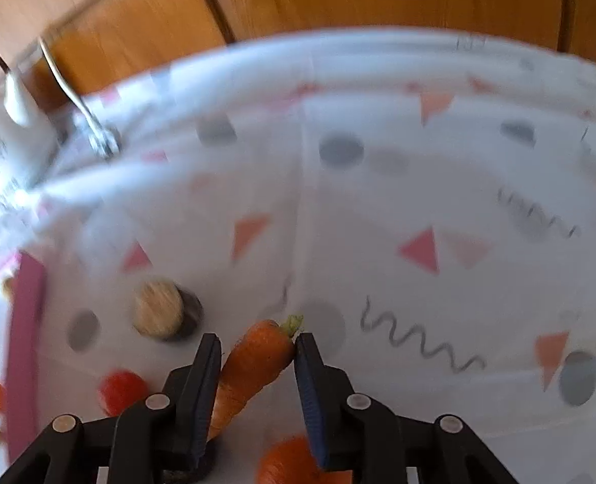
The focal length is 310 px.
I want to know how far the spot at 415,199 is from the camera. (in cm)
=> about 17.5 cm
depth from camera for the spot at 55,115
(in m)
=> about 0.356 m
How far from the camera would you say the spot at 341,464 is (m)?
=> about 0.063 m
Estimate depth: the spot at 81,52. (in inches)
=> about 11.2 in
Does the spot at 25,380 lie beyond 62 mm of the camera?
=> yes
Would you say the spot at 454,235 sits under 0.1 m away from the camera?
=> no
